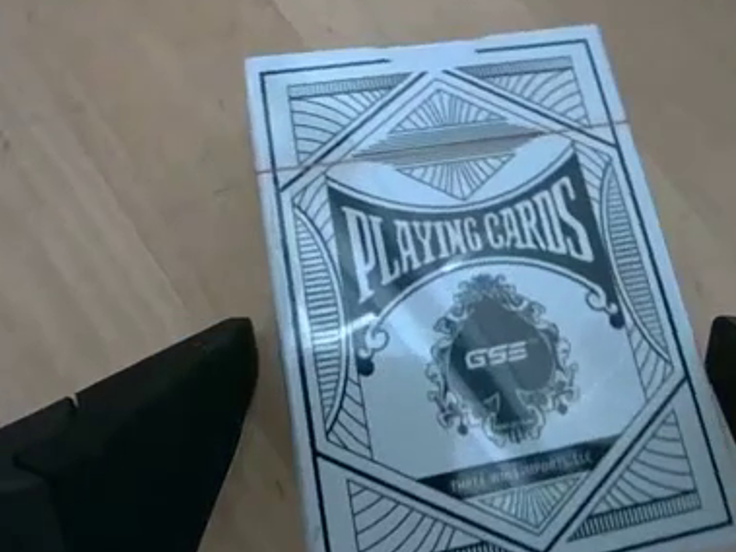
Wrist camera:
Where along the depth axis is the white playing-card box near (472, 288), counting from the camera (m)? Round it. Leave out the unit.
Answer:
0.09
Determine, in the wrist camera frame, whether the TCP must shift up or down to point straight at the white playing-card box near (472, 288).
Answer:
up
